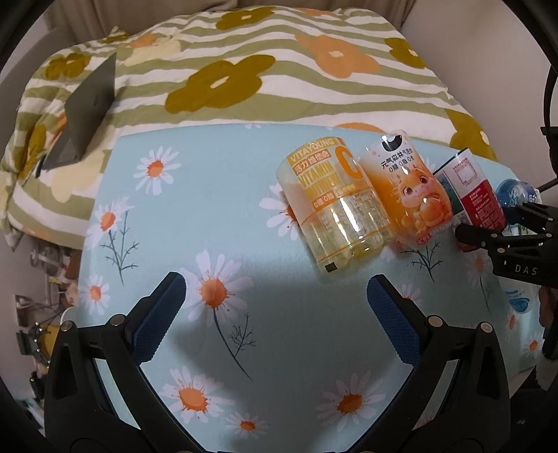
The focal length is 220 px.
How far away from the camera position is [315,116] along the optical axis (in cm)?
41.3

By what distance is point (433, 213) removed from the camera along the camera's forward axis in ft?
0.397

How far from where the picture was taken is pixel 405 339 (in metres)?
0.065

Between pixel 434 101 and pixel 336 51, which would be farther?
pixel 336 51

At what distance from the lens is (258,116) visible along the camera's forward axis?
1.355ft

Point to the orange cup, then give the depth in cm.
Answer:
[408,195], 13.1 cm

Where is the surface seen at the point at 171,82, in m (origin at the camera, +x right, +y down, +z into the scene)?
(-0.319, -0.395, 0.499)

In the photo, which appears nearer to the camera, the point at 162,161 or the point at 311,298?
the point at 311,298

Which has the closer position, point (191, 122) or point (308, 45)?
point (191, 122)

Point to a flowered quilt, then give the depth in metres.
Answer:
[265,70], 0.461 metres

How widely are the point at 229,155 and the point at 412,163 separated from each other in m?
0.157

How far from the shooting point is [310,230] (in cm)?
13.4

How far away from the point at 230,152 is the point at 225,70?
46.6 centimetres

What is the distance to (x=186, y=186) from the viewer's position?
0.180 metres

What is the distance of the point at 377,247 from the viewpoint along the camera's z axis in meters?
0.116

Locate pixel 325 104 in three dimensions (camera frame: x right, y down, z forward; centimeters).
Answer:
(10.9, -25.0, 43.8)

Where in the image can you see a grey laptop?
(87, 108)

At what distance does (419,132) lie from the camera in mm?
352

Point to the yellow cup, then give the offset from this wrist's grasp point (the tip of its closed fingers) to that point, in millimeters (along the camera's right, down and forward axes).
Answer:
(335, 206), offset (33, -39, -10)

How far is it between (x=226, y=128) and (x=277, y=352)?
0.683 feet

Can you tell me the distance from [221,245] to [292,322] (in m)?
0.082
